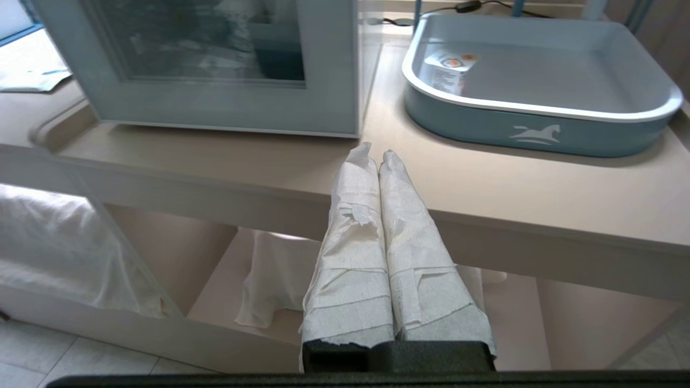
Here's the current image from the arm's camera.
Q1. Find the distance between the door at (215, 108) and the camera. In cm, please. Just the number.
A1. 47

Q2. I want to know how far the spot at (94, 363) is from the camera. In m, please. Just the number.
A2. 1.17

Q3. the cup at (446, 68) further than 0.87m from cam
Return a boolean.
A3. False

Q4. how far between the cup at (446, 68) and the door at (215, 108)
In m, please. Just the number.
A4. 0.32

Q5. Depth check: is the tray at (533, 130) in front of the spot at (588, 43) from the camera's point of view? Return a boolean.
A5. True

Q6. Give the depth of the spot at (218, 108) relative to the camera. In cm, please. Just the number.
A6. 47

